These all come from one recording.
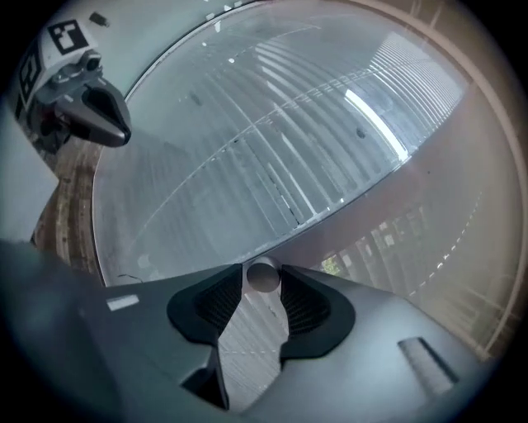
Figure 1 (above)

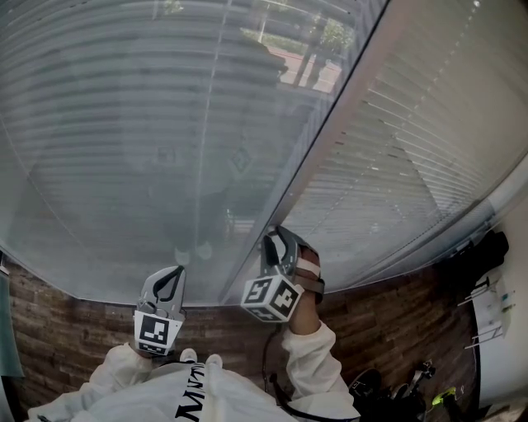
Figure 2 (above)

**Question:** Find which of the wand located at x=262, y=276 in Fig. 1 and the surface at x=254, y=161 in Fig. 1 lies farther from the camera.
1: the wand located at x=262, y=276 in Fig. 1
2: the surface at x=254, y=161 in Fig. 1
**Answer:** 2

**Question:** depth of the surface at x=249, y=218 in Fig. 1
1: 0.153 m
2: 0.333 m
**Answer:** 1

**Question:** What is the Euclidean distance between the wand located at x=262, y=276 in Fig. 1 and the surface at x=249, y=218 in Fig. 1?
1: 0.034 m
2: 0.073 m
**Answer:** 2

